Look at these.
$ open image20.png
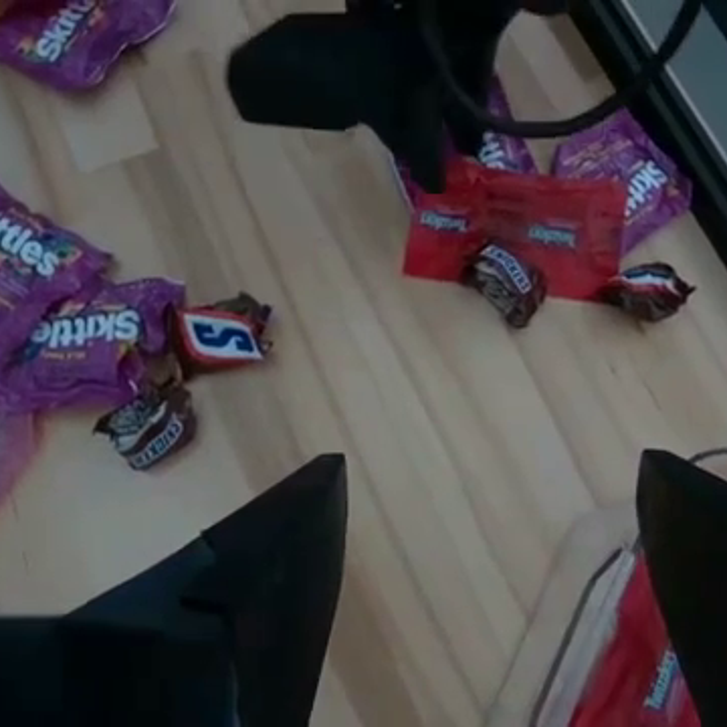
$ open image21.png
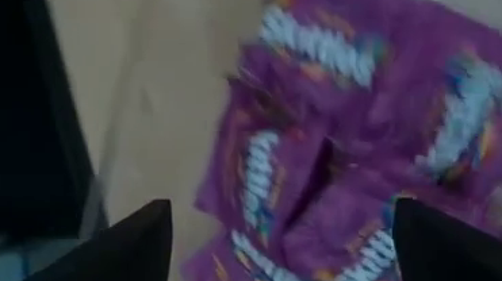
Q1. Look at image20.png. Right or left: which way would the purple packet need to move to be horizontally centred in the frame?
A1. right

